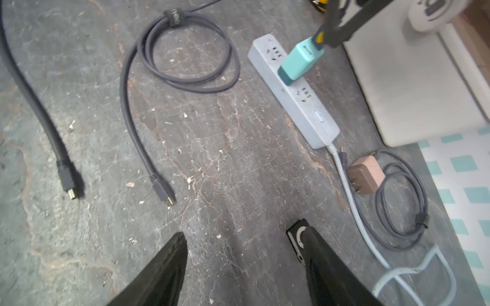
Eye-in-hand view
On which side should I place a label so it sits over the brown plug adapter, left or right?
right
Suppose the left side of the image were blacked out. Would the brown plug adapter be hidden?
no
